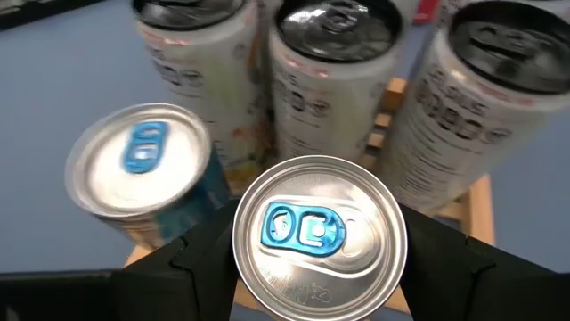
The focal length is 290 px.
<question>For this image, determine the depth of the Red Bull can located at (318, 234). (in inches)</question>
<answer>Somewhere near 3.2 inches.</answer>
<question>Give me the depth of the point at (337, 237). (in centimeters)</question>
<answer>The point at (337, 237) sits about 7.9 centimeters away.</answer>
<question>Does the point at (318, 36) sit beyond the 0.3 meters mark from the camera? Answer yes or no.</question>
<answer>no</answer>
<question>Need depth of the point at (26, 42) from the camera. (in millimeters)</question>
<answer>I'd say 374 millimeters.</answer>
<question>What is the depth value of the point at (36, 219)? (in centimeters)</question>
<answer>I'd say 23.7 centimeters.</answer>
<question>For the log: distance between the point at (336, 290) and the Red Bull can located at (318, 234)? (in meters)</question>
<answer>That's roughly 0.015 meters.</answer>
